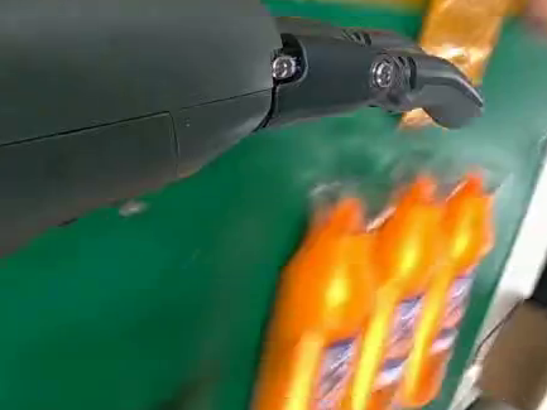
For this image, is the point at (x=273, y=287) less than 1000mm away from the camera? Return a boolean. true
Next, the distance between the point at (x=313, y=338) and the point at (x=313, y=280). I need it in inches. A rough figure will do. Around 2in, point to point.
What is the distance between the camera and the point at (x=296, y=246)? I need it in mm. Roughly 432mm from the viewpoint.
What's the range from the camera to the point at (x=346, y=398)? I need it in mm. Roughly 486mm.
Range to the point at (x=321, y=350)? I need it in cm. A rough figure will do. Depth: 43cm.
